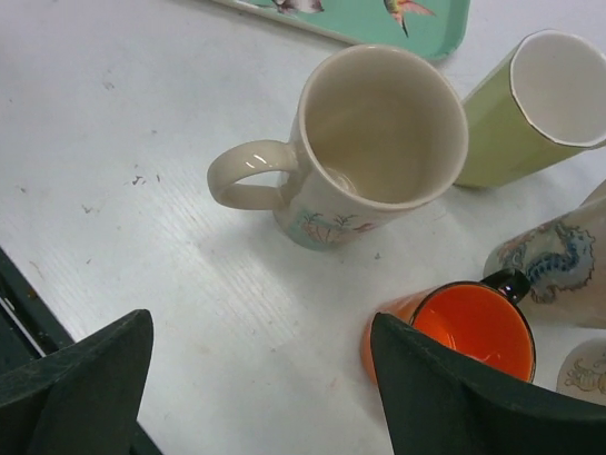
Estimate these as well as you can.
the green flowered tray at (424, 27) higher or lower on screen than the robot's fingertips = Higher
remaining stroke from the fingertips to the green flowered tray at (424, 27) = 341 mm
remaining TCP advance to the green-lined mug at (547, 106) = 198 mm
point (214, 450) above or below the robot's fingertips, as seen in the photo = Below
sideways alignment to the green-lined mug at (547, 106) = 197 mm to the right
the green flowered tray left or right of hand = Right
